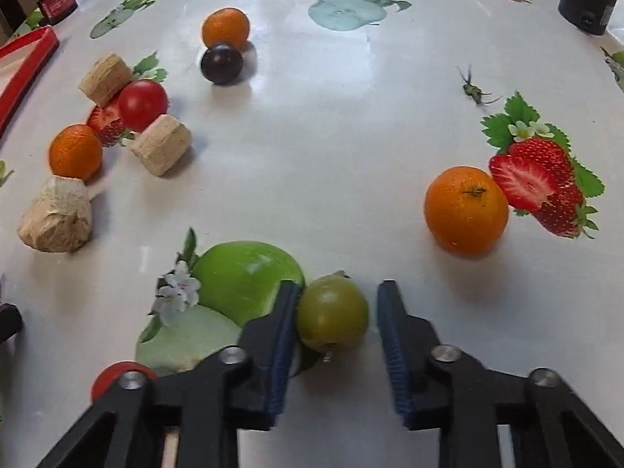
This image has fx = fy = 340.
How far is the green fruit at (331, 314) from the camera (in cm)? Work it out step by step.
Physical span ≈ 2.6 cm
Endpoints: (319, 277), (343, 349)
Span in pixels = √((343 − 319)² + (349 − 277)²) = 76 px
Distance from the camera = focal length × physical span / span in pixels = 340 × 2.6 / 76 = 11.6 cm
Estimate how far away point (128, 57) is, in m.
0.228
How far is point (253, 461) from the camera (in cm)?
9.7
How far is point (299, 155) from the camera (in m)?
0.165
